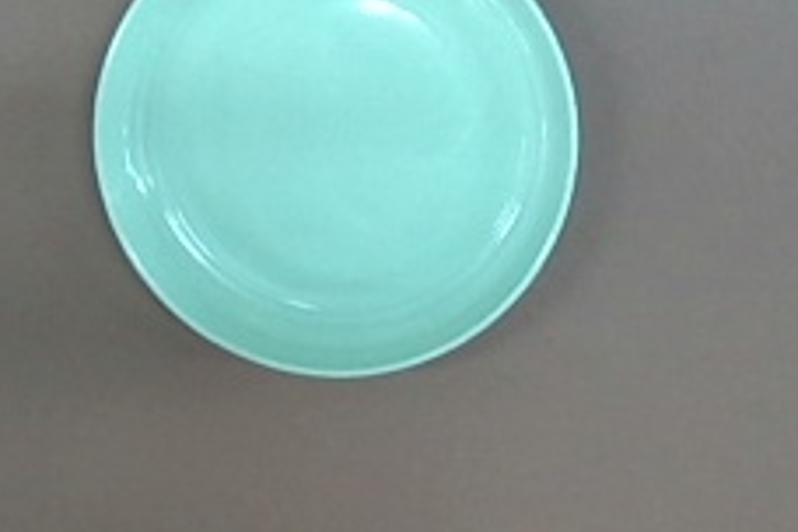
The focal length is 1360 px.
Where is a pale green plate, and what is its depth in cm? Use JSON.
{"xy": [337, 134], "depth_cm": 57.6}
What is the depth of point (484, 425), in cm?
60.7
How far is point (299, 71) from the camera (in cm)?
57.1
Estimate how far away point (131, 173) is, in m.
0.570
